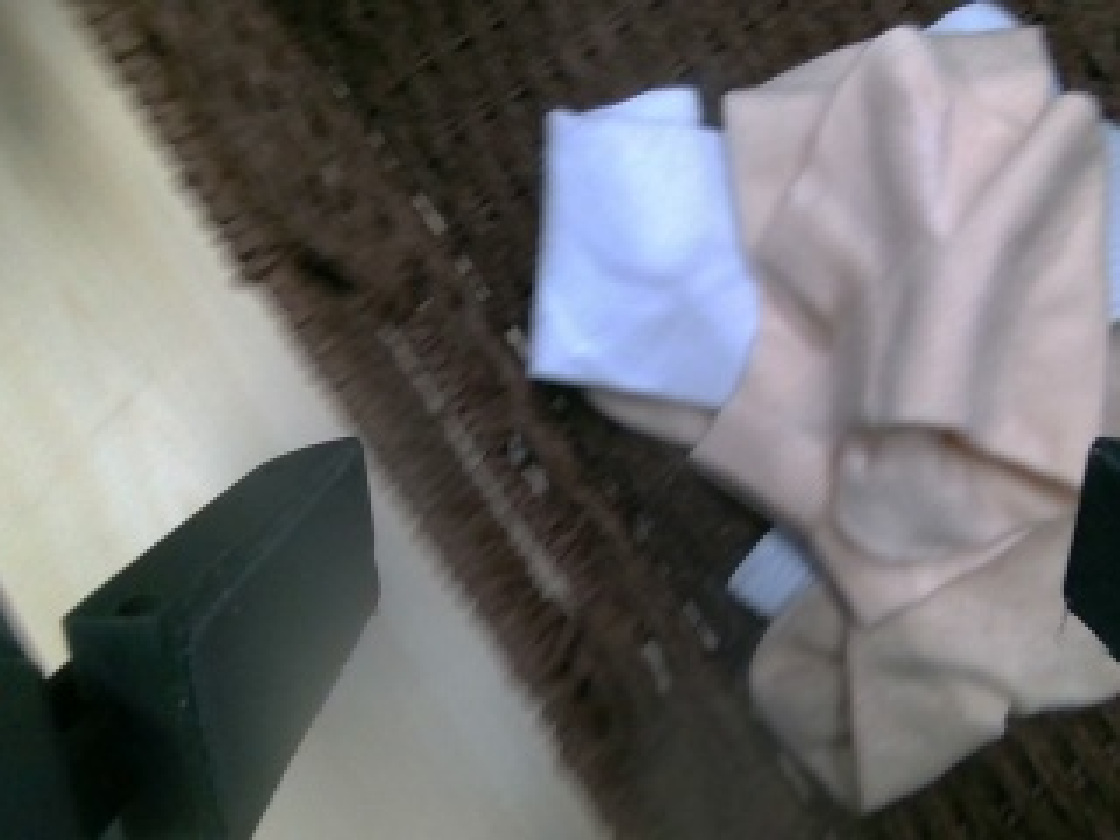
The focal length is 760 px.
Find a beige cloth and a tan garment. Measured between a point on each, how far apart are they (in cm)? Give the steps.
Beige cloth: at (883, 698), depth ≈ 19.5 cm
Tan garment: at (932, 386), depth ≈ 16.5 cm
Difference across the image ≈ 7.9 cm
Depth difference = 19.5 − 16.5 = 3.0 cm
Total distance = √(difference across the image² + depth difference²) = √(7.9² + 3.0²) = 8.5 cm
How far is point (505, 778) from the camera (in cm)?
23.2
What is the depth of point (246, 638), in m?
0.067
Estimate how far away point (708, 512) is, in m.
0.222
